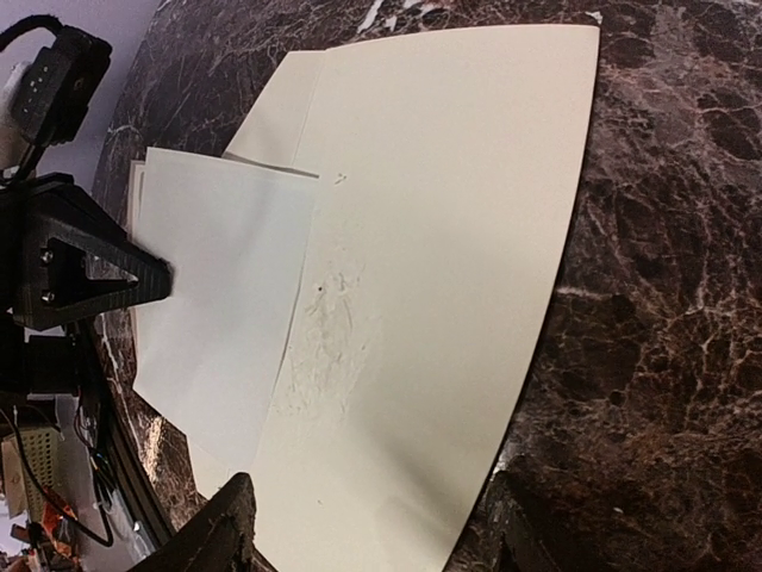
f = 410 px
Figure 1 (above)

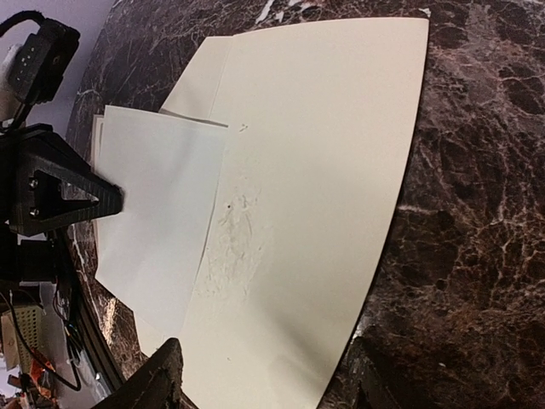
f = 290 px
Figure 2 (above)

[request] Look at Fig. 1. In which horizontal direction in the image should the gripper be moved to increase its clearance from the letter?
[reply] right
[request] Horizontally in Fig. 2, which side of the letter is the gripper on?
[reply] right
